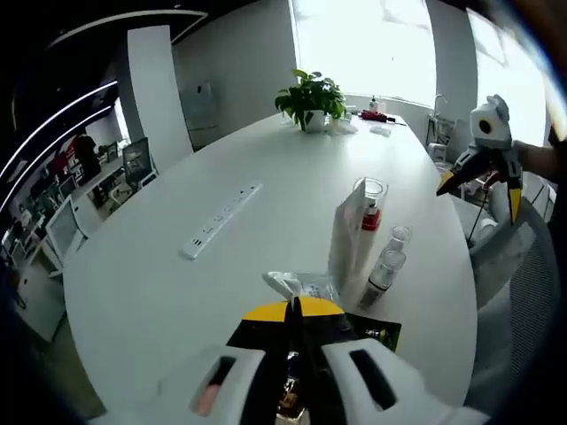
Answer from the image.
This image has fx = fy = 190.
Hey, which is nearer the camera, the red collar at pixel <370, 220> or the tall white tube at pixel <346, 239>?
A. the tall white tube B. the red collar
A
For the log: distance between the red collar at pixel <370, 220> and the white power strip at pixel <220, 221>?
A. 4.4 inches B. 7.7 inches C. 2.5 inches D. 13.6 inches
D
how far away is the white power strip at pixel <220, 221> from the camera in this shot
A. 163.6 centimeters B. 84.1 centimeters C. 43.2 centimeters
C
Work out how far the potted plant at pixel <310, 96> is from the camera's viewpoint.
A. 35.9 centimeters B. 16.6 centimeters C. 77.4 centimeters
C
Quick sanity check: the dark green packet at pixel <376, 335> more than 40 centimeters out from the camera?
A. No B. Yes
A
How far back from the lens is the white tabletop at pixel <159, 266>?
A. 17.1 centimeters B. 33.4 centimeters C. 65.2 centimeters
B
